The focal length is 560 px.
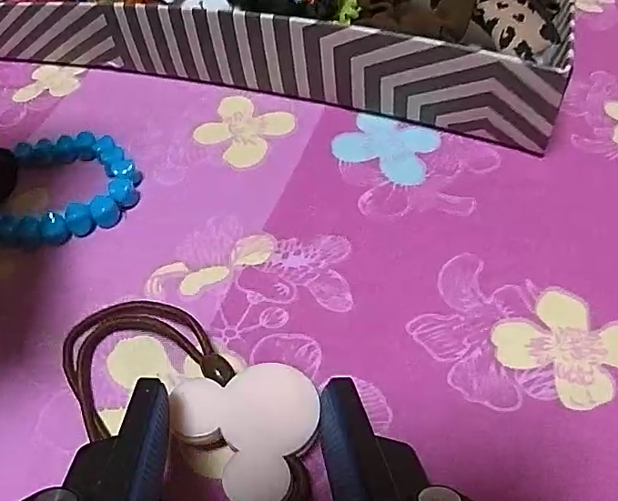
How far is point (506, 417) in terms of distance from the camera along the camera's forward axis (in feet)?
0.443

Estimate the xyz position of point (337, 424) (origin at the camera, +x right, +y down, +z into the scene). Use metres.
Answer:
(0.006, 0.032, 0.101)

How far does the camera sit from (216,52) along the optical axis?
210mm

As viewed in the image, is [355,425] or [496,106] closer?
[355,425]

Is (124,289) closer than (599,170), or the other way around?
(124,289)

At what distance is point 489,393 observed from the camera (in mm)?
140

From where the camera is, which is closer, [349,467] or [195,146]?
[349,467]

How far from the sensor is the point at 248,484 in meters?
0.120

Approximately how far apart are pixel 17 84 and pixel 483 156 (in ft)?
0.716

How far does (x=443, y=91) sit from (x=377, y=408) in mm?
111

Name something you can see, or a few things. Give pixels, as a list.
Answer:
- white-disc hair tie [247,426]

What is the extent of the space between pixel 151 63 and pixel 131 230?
0.090m

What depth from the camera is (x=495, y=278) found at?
0.531 ft

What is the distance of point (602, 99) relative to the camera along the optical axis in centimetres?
21.7

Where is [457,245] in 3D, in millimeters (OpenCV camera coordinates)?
(46, -1, 170)

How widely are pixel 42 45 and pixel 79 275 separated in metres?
0.142

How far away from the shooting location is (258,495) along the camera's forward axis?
11.9 cm

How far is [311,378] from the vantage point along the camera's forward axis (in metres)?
0.145
